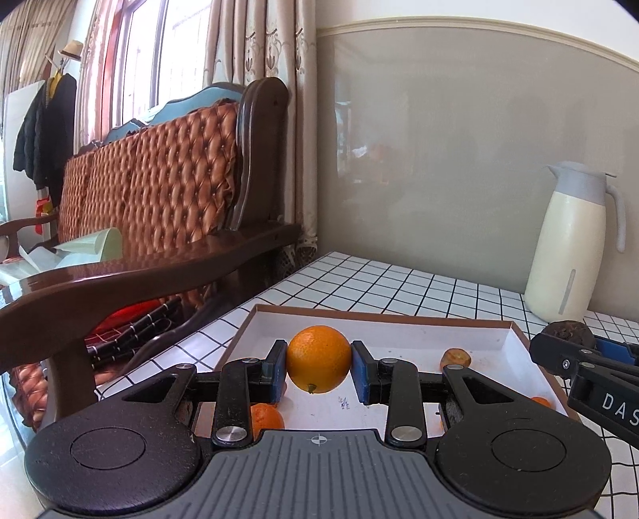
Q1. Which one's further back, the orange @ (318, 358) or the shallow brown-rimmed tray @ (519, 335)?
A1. That's the shallow brown-rimmed tray.

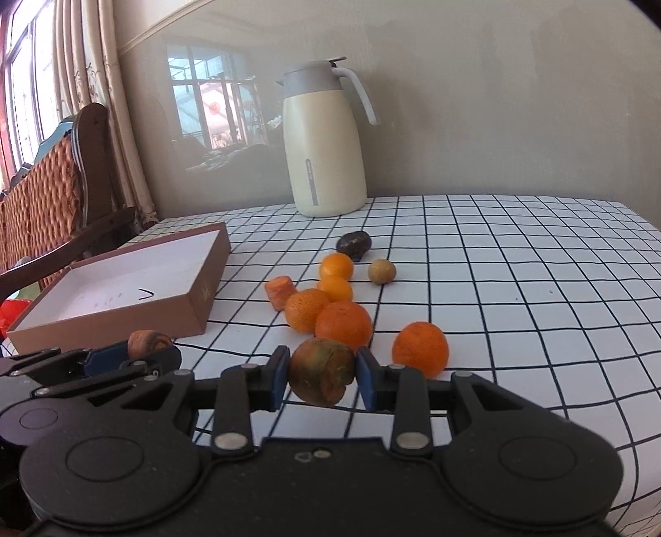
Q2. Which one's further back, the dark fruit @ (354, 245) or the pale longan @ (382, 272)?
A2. That's the dark fruit.

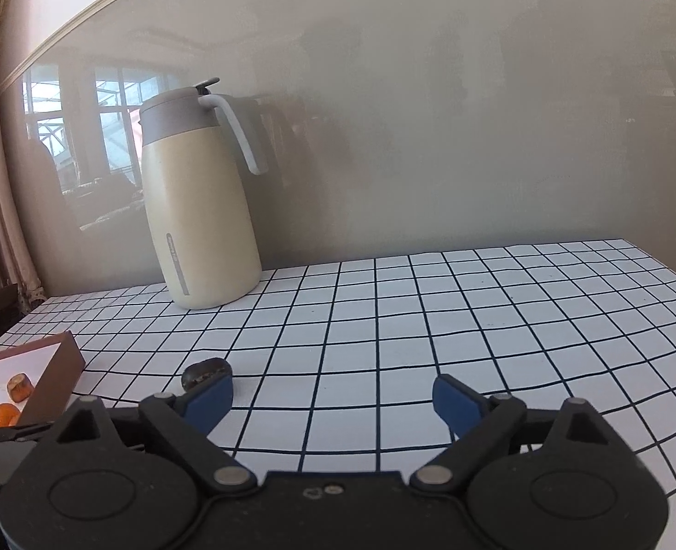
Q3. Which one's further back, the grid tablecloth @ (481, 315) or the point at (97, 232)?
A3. That's the point at (97, 232).

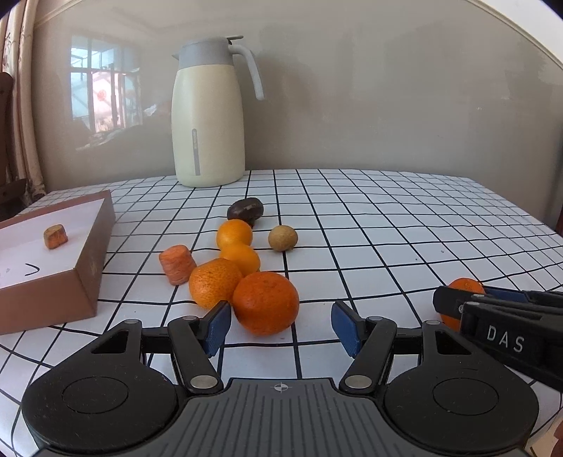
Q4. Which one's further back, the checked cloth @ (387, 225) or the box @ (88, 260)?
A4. That's the checked cloth.

